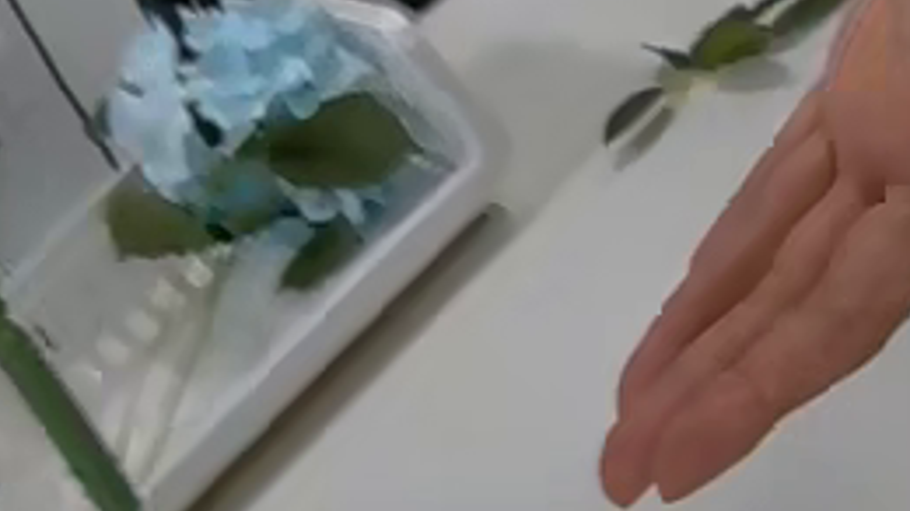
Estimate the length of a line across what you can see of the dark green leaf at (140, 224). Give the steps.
True size ~ 6.1 cm
Opposite edges: (106, 200), (182, 255)
Apparent size = sqrt((182 - 106)**2 + (255 - 200)**2) = 94 px
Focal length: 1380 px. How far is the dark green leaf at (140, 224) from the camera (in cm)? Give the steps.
Distance from the camera = focal length * true size / apparent size = 1380 * 6.1 / 94 = 89.6 cm
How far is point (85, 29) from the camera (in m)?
2.23
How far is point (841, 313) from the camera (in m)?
0.29
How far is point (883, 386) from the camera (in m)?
0.47
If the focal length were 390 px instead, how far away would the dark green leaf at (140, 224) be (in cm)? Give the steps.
Distance from the camera = focal length * true size / apparent size = 390 * 6.1 / 94 = 25.3 cm
